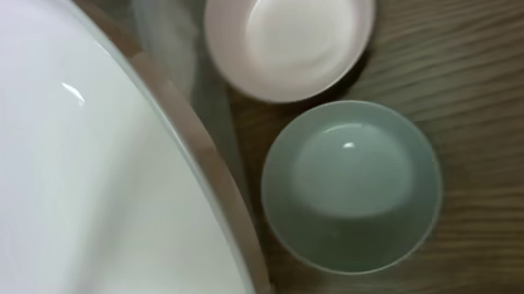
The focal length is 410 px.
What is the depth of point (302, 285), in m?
0.346
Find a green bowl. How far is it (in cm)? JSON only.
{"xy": [352, 172], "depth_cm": 32.6}
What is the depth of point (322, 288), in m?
0.341
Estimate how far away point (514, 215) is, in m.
0.294
